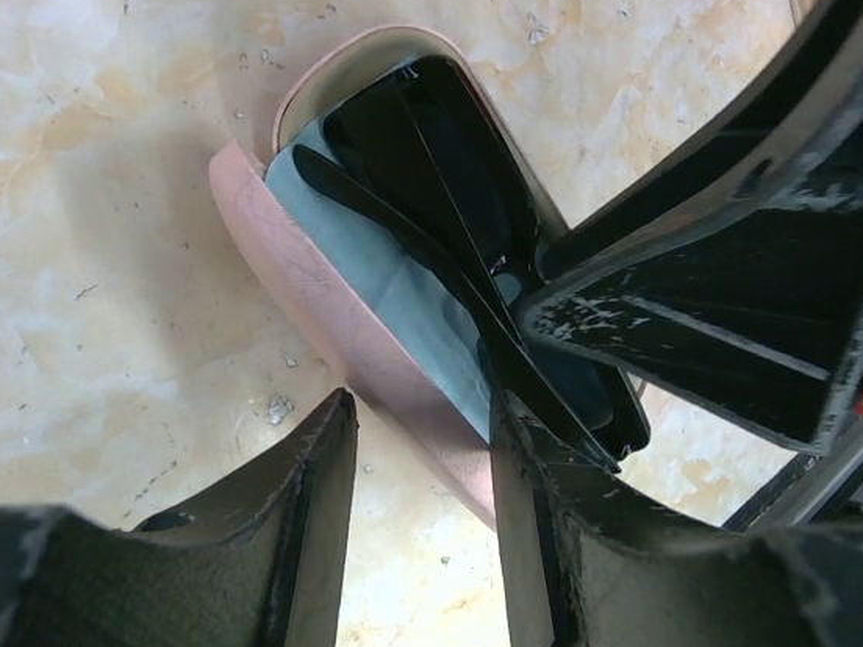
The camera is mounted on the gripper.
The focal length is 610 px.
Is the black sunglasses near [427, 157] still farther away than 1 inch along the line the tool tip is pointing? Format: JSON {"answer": true}
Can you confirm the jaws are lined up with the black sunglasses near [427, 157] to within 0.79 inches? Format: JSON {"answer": false}
